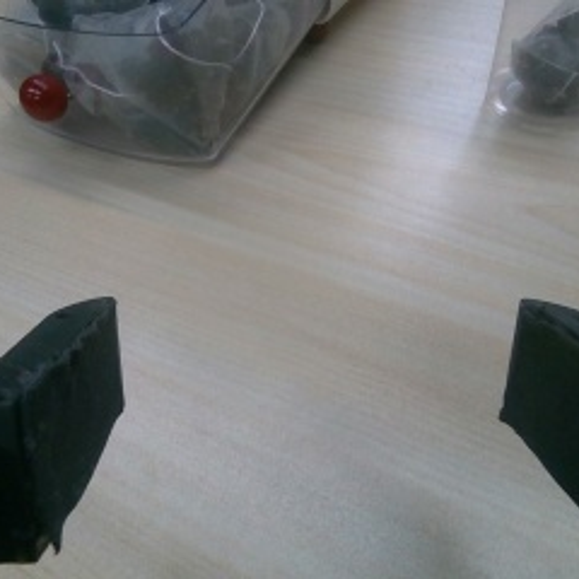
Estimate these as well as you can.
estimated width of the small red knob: 0.6 inches
